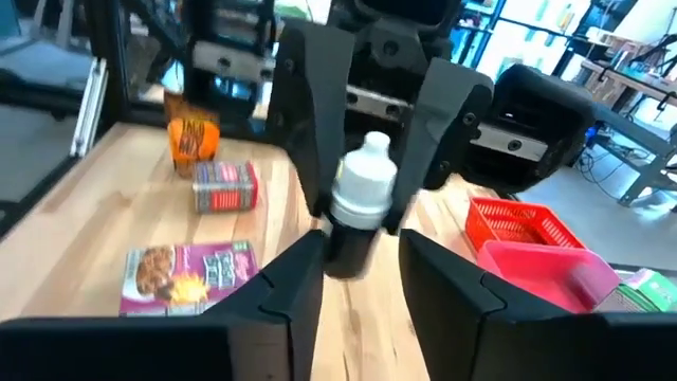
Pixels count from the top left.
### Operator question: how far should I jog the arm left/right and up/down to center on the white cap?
You'd go 0.3 centimeters left and 2.5 centimeters up.

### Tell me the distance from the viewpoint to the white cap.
It's 8.8 centimeters away.

